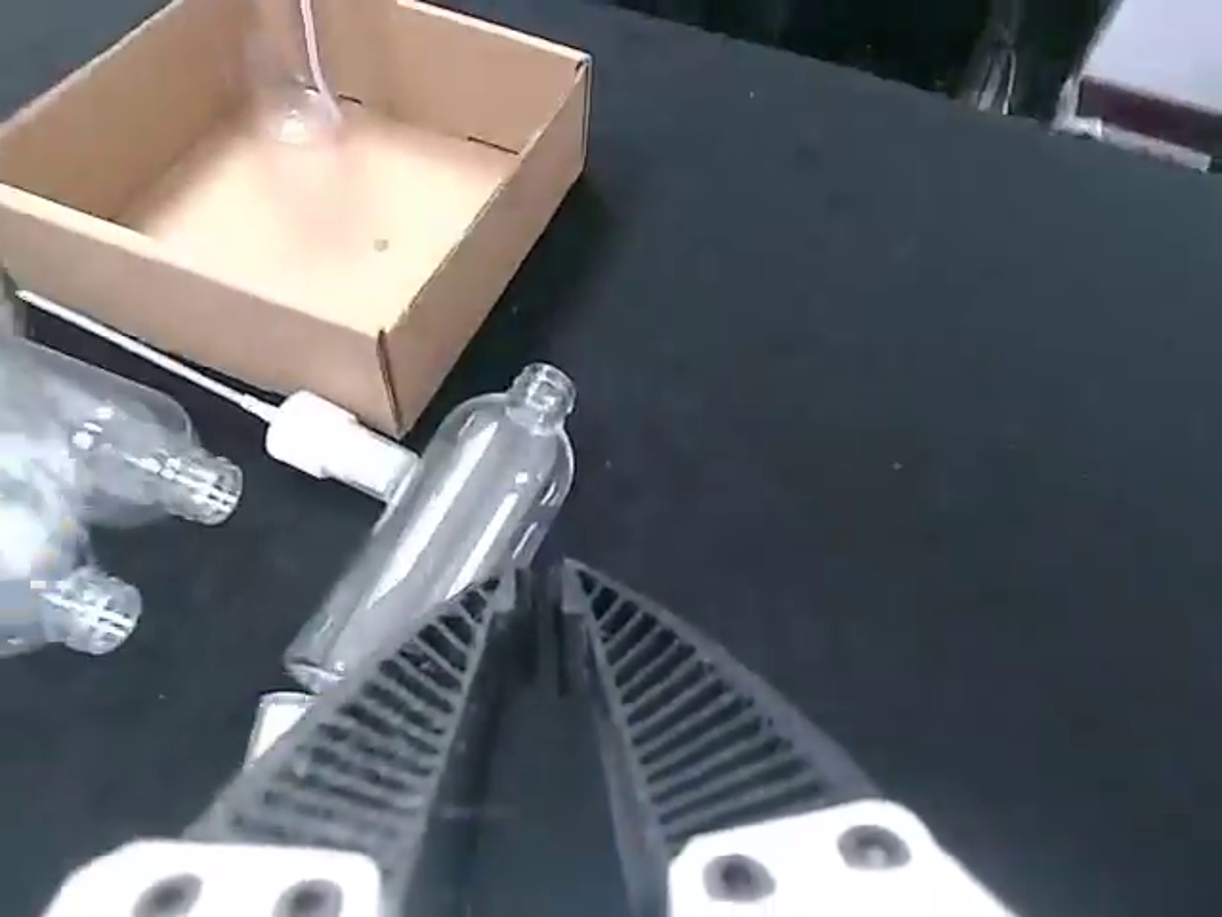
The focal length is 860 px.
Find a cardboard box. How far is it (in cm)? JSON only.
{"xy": [459, 287], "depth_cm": 24.8}
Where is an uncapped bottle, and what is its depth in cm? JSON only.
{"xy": [449, 518], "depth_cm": 21.6}
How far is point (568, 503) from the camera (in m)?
0.255
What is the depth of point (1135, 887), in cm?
21.0
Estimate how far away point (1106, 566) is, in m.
0.254
